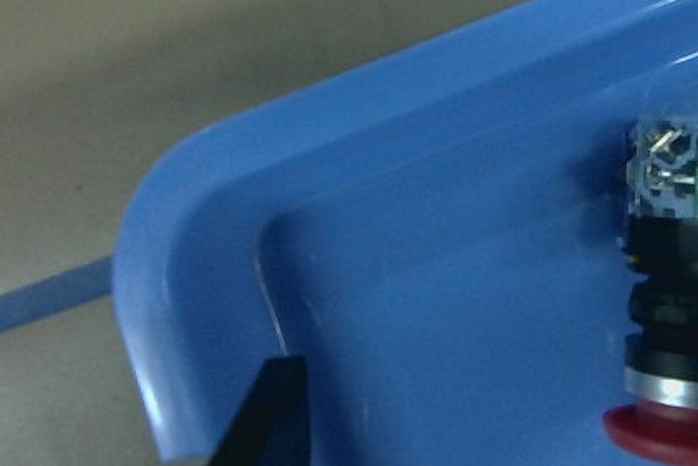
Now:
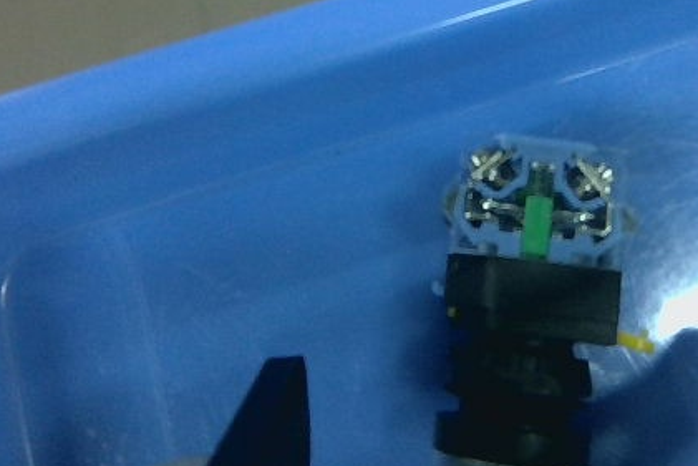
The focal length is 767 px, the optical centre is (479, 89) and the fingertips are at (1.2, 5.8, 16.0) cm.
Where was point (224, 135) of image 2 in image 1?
[426, 123]
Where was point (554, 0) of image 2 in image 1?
out of view
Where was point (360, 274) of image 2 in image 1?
[547, 224]
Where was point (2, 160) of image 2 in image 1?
[260, 163]
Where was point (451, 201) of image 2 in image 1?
[633, 174]
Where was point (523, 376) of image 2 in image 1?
[697, 311]
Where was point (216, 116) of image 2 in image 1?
[421, 110]
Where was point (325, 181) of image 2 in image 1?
[509, 150]
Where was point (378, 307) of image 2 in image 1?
[564, 250]
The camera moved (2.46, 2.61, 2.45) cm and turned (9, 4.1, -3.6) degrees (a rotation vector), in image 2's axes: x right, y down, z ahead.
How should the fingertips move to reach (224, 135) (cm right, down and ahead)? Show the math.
Same point in image 1: (426, 123)
Lens distortion: small
Without the rotation = (426, 123) rotated by (-9, -4.1, 3.6) degrees = (363, 241)
Parallax in x = 363 - 224 = 139 px
Pixels from centre = 363 - 479 = -116 px
Depth = (focal length × move right - pixels from centre × move ahead) / parallax = (767 × 2.46 - (-116) × 2.45) / 139 = (1886.82 - (-284.2)) / 139 = 2171.02 / 139 = 15.6 cm
Right of the camera = (x - centre x) × depth / focal length = (224 - 479) × 15.6 / 767 = -5.2 cm
Down from the camera = (y - centre y) × depth / focal length = (135 - 89) × 15.6 / 767 = 0.9 cm
From the fingertips = (right, down, depth) - fingertips = (-5.2, 0.9, 15.6) - (1.2, 5.8, 16.0) = (-6.4, -4.9, -0.4) cm
Between the fingers? no
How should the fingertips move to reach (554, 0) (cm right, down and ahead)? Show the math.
Same point in image 1: out of view, so can't triangulate
Depth ≈ 15.3 cm
Right of the camera = (x - centre x) × depth / focal length = (554 - 479) × 15.3 / 767 = 1.5 cm
Down from the camera = (y - centre y) × depth / focal length = (0 - 89) × 15.3 / 767 = -1.8 cm
From the fingertips = (right, down, depth) - fingertips = (1.5, -1.8, 15.3) - (1.2, 5.8, 16.0) = (0.3, -7.6, -0.7) cm
Between the fingers? no
